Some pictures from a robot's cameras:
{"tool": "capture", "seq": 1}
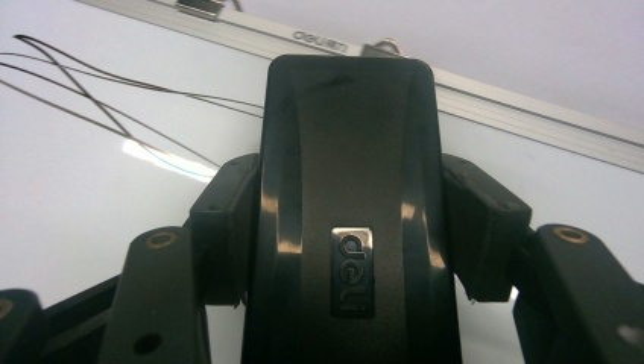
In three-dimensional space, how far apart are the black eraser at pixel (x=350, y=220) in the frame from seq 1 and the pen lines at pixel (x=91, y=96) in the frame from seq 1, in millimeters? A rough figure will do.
113 mm.

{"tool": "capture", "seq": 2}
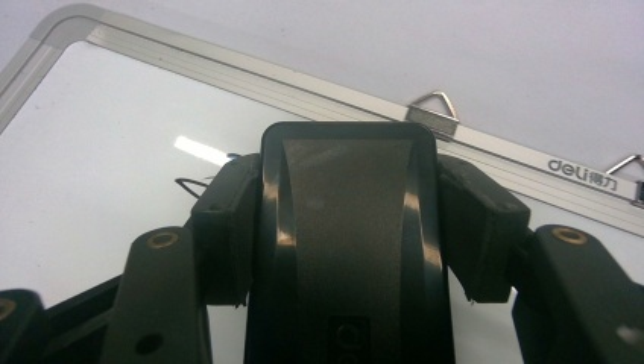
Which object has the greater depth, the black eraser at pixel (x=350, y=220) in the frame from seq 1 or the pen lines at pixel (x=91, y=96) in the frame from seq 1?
The pen lines.

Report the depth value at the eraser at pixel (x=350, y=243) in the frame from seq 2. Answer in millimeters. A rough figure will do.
78 mm.

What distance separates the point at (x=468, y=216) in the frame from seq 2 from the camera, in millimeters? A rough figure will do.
75 mm.

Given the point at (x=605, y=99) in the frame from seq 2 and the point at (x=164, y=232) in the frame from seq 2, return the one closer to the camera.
The point at (x=164, y=232) in the frame from seq 2.

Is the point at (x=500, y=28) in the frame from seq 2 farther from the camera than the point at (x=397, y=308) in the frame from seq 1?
Yep.

